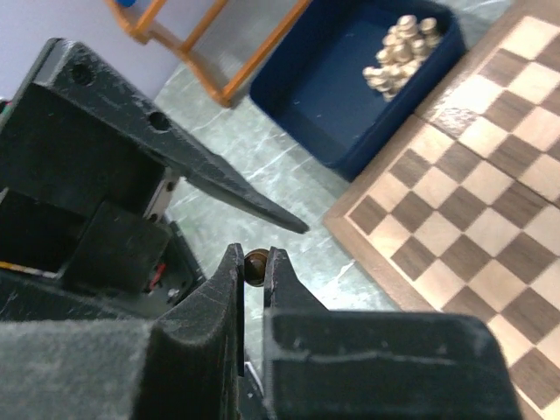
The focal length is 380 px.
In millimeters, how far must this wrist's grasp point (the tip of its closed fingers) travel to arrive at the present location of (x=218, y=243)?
379

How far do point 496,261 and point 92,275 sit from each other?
0.949 feet

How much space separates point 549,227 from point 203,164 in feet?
0.89

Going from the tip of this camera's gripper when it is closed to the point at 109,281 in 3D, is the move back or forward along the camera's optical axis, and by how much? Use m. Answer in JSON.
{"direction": "forward", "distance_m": 0.030}

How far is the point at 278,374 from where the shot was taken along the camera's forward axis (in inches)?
1.26

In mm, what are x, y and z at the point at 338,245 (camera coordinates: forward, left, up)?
(414, -63, -39)

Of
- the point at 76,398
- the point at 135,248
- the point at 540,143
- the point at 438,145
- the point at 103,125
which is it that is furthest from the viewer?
the point at 438,145

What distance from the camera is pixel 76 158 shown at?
15.7cm

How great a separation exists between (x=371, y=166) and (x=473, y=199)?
0.10 meters

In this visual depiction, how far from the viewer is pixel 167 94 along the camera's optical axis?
2.254 ft

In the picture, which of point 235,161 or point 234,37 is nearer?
point 235,161

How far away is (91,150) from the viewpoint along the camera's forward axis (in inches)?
6.34

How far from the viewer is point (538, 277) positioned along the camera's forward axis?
28.3cm

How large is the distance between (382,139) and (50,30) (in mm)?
525

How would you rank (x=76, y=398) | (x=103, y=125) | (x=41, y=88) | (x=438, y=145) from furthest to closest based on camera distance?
(x=438, y=145) → (x=103, y=125) → (x=41, y=88) → (x=76, y=398)

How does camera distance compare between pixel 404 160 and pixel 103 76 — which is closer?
pixel 103 76

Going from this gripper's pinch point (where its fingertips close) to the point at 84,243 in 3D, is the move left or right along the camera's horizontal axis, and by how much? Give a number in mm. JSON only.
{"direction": "left", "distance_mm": 80}

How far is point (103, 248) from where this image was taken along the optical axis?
173 mm

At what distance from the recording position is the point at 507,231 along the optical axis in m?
0.30

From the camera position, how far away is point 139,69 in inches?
26.48

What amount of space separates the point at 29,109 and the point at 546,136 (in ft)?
1.15

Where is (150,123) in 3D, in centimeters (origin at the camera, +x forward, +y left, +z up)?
(15.7, 5.4, 3.6)

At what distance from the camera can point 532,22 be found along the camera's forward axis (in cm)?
33.1

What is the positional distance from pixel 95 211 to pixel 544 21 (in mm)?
385

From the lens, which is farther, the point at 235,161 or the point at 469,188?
the point at 235,161

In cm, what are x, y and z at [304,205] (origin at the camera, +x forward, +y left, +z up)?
(45.4, -2.9, 0.6)

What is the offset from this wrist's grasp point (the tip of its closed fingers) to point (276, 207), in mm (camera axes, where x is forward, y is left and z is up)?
(22, -5, 19)
